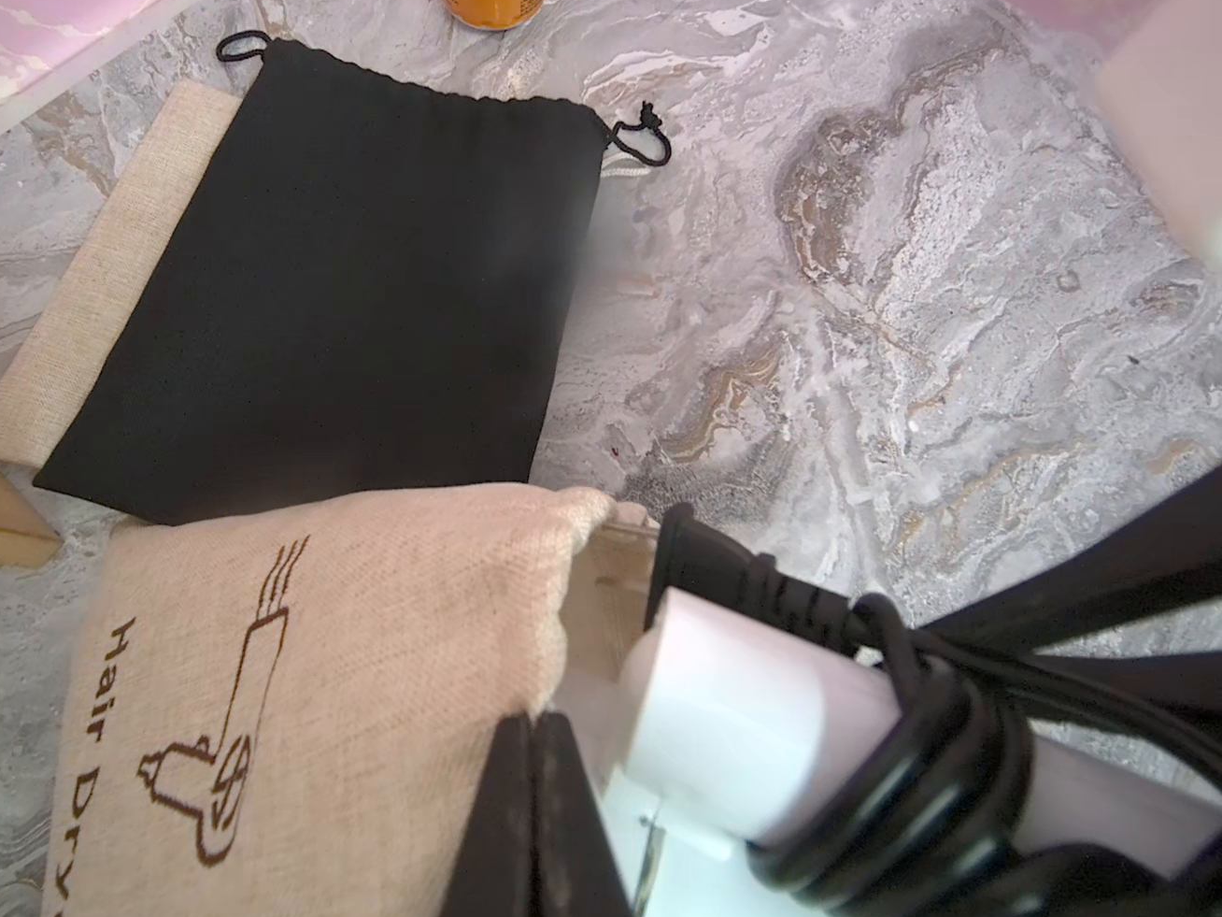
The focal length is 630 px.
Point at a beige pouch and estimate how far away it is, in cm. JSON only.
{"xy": [15, 430], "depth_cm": 28.6}
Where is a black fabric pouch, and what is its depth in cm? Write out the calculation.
Pixel: (339, 344)
Endpoints: (172, 236), (548, 398)
Apparent size = sqrt((548 - 172)**2 + (398 - 236)**2) = 409 px
Real size ~ 20.3 cm
Distance = focal length * real size / apparent size = 630 * 20.3 / 409 = 31.3 cm
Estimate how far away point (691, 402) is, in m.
0.31
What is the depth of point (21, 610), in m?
0.27
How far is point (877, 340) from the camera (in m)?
0.32
